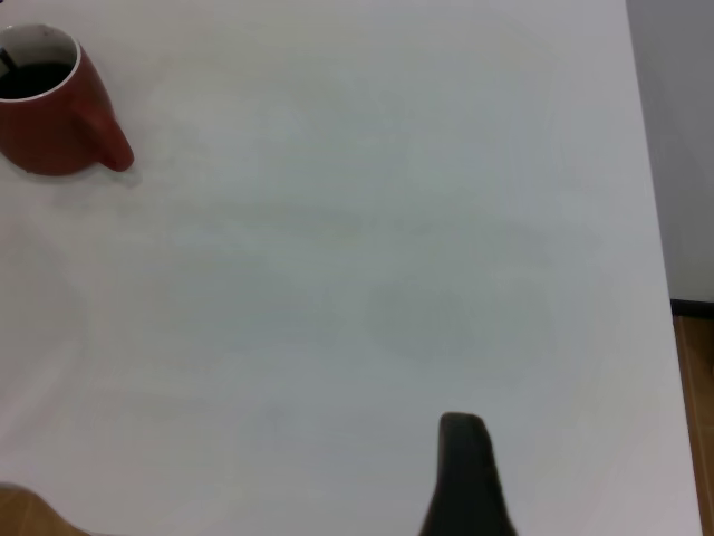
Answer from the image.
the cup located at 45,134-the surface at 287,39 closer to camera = the cup located at 45,134
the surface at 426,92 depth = 0.631 m
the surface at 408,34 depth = 0.662 m
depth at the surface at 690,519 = 0.474 m
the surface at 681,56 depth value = 0.897 m
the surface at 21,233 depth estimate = 0.536 m
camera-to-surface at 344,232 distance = 0.556 m
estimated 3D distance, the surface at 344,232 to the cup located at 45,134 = 0.241 m
